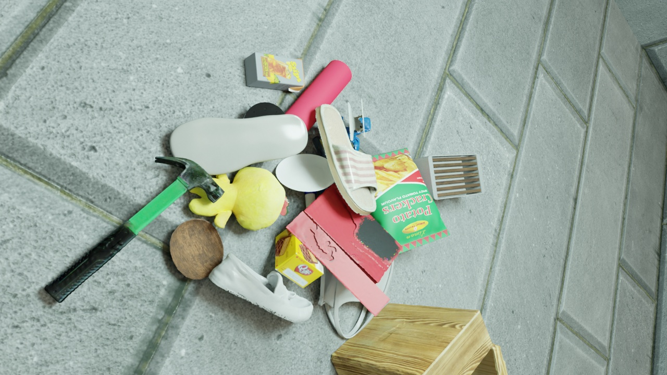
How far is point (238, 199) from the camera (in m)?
0.906
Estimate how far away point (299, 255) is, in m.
0.976
